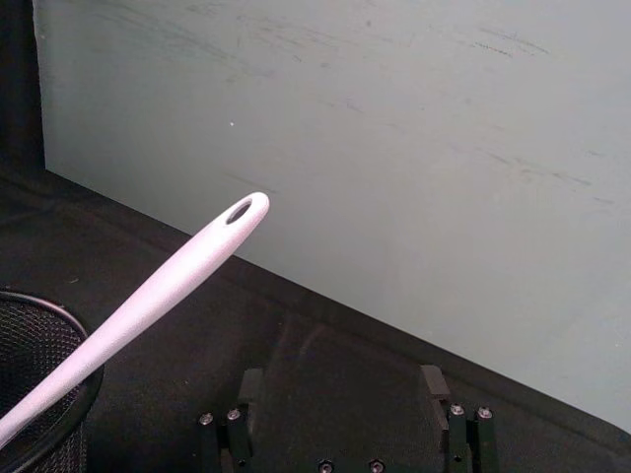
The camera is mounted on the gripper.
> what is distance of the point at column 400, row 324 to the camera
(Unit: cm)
74.5 cm
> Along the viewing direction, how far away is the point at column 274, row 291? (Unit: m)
0.363 m
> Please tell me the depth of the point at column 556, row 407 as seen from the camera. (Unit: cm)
33.6 cm
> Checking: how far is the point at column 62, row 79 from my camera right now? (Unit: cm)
74.9 cm
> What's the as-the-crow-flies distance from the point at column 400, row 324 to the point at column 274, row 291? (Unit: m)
0.447 m
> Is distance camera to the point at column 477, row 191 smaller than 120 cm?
yes
